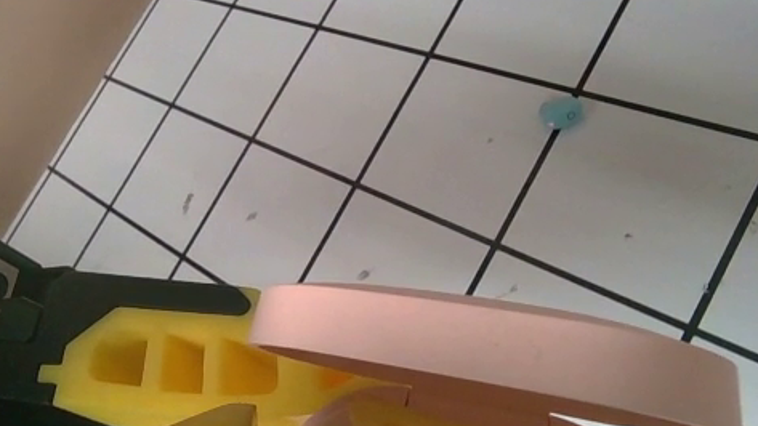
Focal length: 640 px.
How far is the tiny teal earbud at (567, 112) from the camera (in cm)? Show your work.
Actual size ≈ 2.5 cm
Edge pixels: (539, 112), (585, 112)
Apparent size = 585 − 539 = 46 px
Depth = focal length × actual size / apparent size = 640 × 2.5 / 46 = 34.8 cm
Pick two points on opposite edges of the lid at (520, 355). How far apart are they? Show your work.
Actual size ≈ 5.6 cm
Edge pixels: (257, 306), (739, 396)
Apparent size = √((739 − 257)² + (396 − 306)²) = 490 px
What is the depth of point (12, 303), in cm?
12.6
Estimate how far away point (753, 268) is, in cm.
28.5
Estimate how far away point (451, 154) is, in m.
0.384
